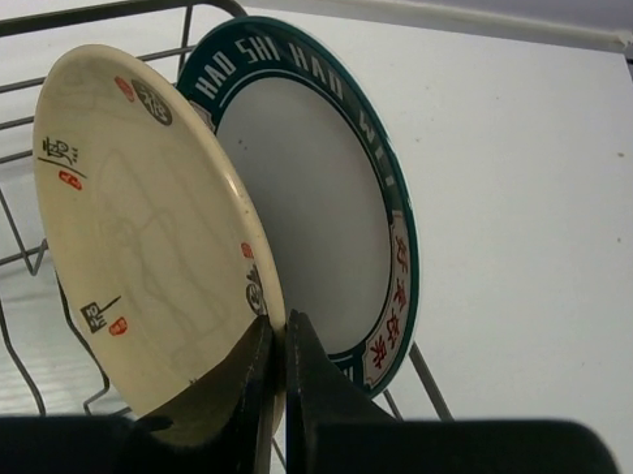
- is the spot at column 509, row 51 further away than 120 cm from cam
= nope
- is the spot at column 326, row 97 further away than 50 cm from cam
= nope
- is the spot at column 576, row 255 further away than 100 cm from cam
= nope
- is the spot at column 143, row 370 further away than 30 cm from cam
= nope
- is the spot at column 560, row 343 further away than 20 cm from cam
= yep
- is the spot at column 315, row 180 further away than 10 cm from cam
= yep
- Depth of the spot at column 242, row 352 from the viewer (centimetres)? Just the number.
= 11.0
